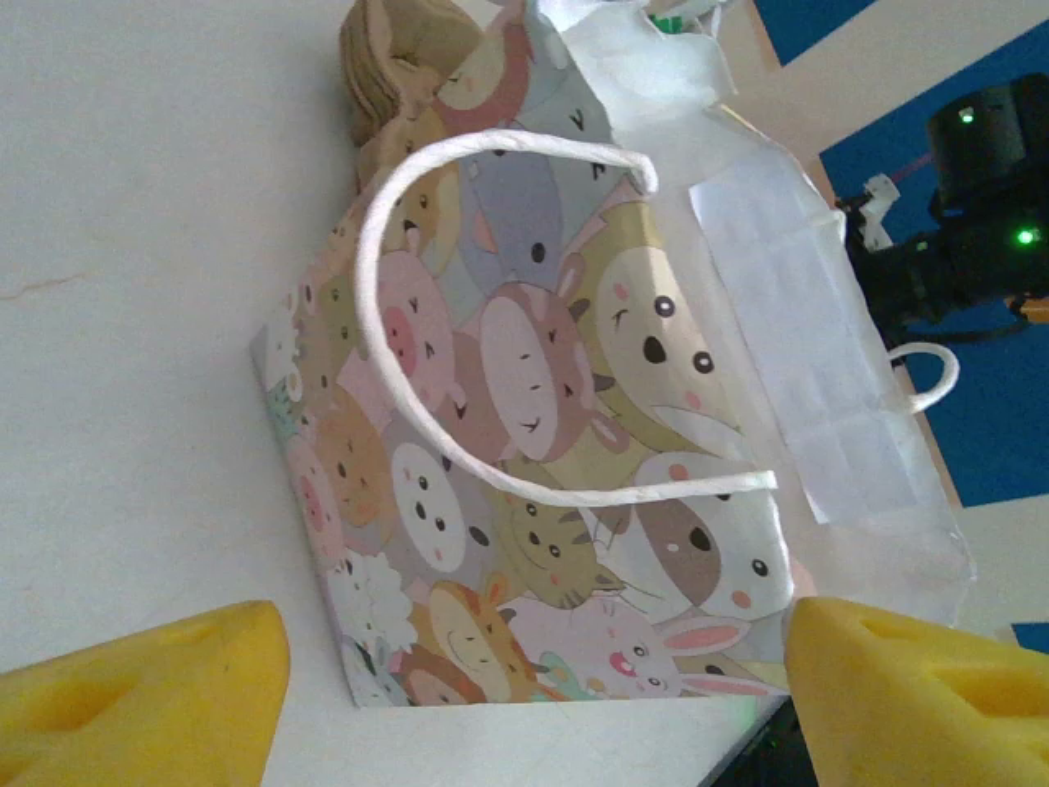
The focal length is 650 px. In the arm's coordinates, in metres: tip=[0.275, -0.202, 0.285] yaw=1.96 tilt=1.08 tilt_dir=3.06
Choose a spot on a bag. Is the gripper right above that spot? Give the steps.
Bag: at (543, 409)
Spot straight below the gripper: (137, 683)
Offset right in the image ≈ 0.050 m
Offset up in the image ≈ 0.070 m
Image right, in the arm's axes = (cos(yaw), sin(yaw)) = (cos(1.96), sin(1.96)) = (-0.379, 0.925)
Image up, in the arm's axes = (-sin(yaw), cos(yaw)) = (-0.925, -0.379)
Move = offset right × image right + offset up × image up = 0.050 × (-0.379, 0.925) + 0.070 × (-0.925, -0.379) = (-0.084, 0.020) m
Target = tip + move = (0.275, -0.202) + (-0.084, 0.020) = (0.191, -0.182) m
Distance to move = √((-0.084)² + 0.020²) = 0.086 m
Lined up (within 0.02 m)? 0.086 ≥ 0.02, so no
